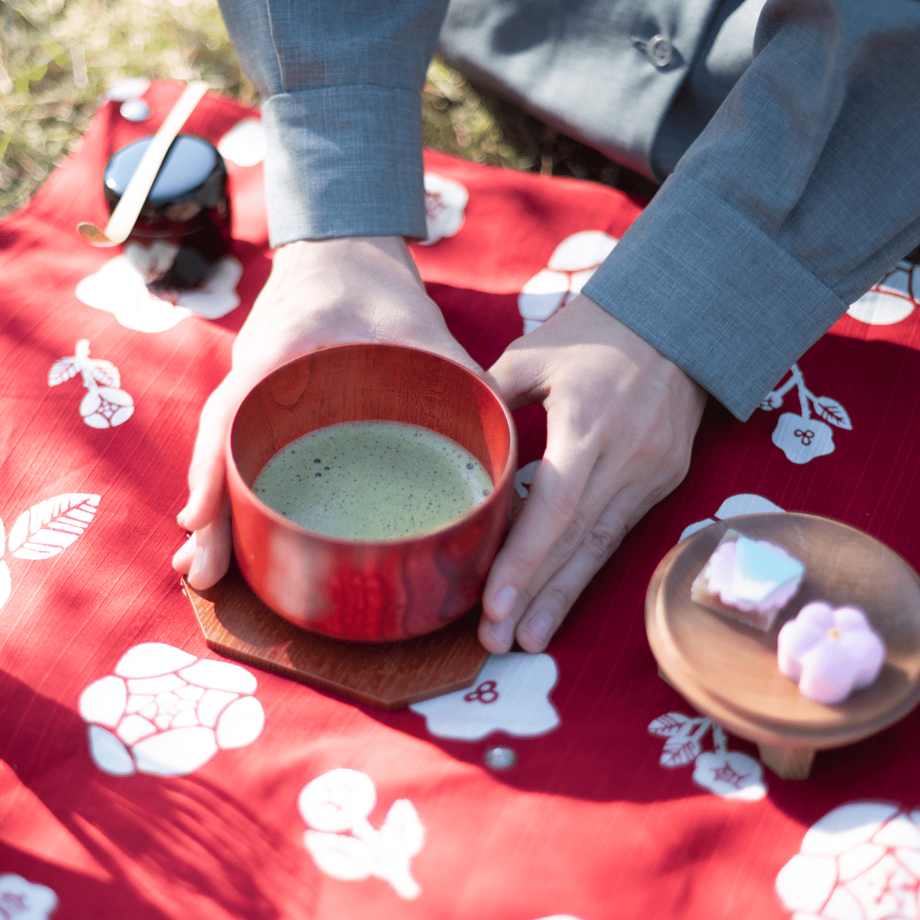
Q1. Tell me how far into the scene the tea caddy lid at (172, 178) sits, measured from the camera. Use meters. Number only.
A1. 0.747

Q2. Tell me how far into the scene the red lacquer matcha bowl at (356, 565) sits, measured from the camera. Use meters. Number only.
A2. 0.536

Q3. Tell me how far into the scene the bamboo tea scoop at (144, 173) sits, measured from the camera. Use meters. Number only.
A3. 0.750

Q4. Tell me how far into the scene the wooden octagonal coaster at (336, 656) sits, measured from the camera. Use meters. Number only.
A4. 0.591

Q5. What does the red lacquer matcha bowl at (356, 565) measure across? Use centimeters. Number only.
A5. 11.7

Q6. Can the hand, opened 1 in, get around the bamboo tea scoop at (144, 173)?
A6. Yes

